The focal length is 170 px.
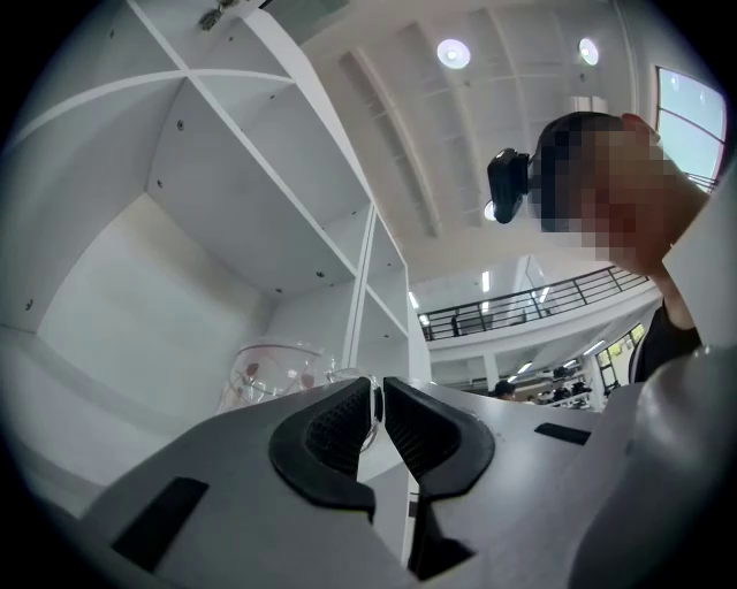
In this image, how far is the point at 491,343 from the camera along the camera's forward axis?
3.182 meters

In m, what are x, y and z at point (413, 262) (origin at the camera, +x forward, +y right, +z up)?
(5.599, 1.364, 1.045)

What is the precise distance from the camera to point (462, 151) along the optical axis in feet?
10.129

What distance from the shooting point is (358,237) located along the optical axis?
396 mm

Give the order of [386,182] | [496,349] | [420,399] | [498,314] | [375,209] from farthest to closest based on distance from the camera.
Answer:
[386,182] → [498,314] → [496,349] → [375,209] → [420,399]

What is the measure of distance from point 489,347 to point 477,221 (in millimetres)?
3698

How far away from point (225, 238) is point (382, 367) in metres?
0.492

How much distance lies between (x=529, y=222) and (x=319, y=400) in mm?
6751

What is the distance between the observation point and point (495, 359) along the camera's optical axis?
327.3 centimetres

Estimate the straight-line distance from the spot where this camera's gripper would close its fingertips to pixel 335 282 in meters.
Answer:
0.240

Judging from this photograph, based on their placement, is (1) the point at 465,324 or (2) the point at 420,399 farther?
(1) the point at 465,324

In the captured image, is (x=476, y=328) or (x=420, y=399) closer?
(x=420, y=399)

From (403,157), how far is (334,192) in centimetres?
435.7

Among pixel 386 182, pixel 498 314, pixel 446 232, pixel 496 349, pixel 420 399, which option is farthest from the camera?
pixel 446 232

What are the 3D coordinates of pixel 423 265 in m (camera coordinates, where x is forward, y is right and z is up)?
(5.408, 1.618, 0.941)

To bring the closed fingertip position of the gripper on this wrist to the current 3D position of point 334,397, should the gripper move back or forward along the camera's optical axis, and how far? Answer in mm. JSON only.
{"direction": "back", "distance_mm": 30}

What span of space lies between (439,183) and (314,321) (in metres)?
4.941

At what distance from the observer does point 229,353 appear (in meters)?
0.278

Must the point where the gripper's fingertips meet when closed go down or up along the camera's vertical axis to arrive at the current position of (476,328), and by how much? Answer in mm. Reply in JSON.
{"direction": "down", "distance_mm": 748}

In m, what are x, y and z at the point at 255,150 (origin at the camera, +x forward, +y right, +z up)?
(0.149, -0.140, 0.173)

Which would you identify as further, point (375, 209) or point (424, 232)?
point (424, 232)

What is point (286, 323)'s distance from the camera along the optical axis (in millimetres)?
337

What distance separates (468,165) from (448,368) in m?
5.034

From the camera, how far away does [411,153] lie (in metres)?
3.366

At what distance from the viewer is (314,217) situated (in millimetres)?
544

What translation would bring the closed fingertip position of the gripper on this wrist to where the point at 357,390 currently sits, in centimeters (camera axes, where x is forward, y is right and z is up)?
(-1.9, -1.6, -0.1)

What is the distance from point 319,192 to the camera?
47.5cm
